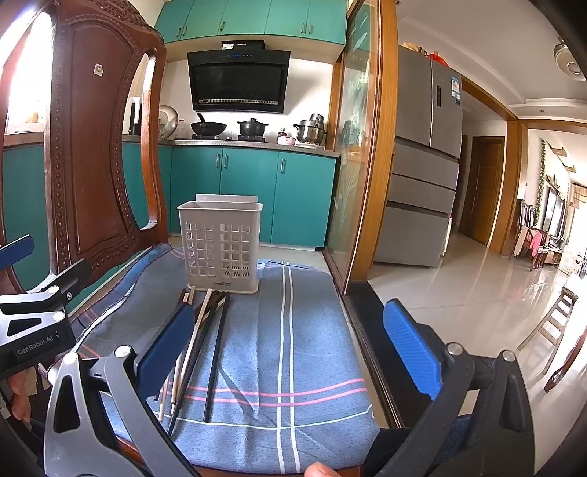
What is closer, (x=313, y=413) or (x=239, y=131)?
(x=313, y=413)

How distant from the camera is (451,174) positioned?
1457 mm

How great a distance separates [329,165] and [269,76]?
974 millimetres

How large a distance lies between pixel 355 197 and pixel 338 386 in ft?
3.709

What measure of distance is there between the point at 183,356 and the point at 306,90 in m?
2.298

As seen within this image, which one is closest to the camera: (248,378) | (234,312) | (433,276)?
(248,378)

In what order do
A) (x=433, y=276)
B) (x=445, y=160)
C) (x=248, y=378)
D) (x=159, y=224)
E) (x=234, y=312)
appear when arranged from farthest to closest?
(x=433, y=276)
(x=445, y=160)
(x=159, y=224)
(x=234, y=312)
(x=248, y=378)

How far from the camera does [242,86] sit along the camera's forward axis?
1642mm

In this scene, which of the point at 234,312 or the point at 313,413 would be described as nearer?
the point at 313,413

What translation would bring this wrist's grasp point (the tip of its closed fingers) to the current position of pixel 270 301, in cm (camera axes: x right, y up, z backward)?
(-3.6, -7.3, -25.1)

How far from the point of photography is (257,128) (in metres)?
1.705

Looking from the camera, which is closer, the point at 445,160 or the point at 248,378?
the point at 248,378

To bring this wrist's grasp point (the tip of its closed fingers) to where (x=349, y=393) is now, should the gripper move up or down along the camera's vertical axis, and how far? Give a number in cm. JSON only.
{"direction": "down", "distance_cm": 12.7}

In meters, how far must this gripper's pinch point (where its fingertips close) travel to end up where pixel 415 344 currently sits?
0.074

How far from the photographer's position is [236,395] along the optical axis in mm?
194

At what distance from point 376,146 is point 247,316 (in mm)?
1090

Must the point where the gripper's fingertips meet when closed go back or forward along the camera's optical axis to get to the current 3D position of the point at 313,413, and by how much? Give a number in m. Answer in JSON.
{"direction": "forward", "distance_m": 0.046}

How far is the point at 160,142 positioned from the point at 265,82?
103.3cm

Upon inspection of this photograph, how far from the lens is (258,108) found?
1817 millimetres

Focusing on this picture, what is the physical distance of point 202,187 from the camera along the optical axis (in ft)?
5.274

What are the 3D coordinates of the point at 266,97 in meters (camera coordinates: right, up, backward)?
(-0.217, 1.268, -1.753)

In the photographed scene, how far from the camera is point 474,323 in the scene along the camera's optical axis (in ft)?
3.351

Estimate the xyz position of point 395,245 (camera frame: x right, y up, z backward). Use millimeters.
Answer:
(817, -55, -1632)

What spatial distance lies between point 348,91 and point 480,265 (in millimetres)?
2419

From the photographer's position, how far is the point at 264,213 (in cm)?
170.1

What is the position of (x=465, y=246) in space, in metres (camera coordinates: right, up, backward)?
(2.740, -0.129, -2.755)

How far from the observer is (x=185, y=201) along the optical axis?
5.335 ft
